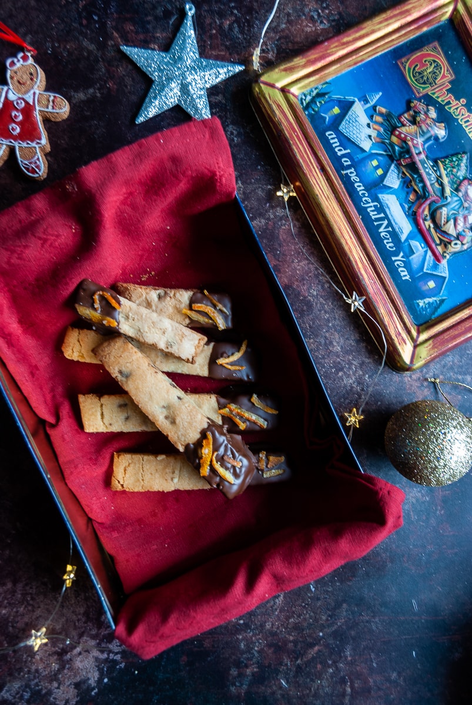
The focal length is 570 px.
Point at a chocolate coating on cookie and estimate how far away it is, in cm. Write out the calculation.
Pixel: (223, 460)
Endpoints: (201, 434), (246, 486)
Span in the image = √((246 - 201)² + (486 - 434)²) = 69 px
Physical span ≈ 3.4 cm
Depth = focal length · physical span / span in the image = 570 · 3.4 / 69 = 28.1 cm
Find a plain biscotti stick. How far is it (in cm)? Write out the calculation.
Pixel: (211, 405)
Endpoints: (81, 413), (275, 409)
Span in the image = √((275 - 81)² + (413 - 409)²) = 194 px
Physical span ≈ 10.1 cm
Depth = focal length · physical span / span in the image = 570 · 10.1 / 194 = 29.7 cm
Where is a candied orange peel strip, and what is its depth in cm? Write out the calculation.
Pixel: (206, 455)
Endpoints: (203, 476), (208, 433)
Span in the image = √((208 - 203)² + (476 - 433)²) = 43 px
Physical span ≈ 2.1 cm
Depth = focal length · physical span / span in the image = 570 · 2.1 / 43 = 27.8 cm
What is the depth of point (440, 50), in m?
0.312
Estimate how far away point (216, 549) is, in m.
0.305
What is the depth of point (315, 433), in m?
0.300
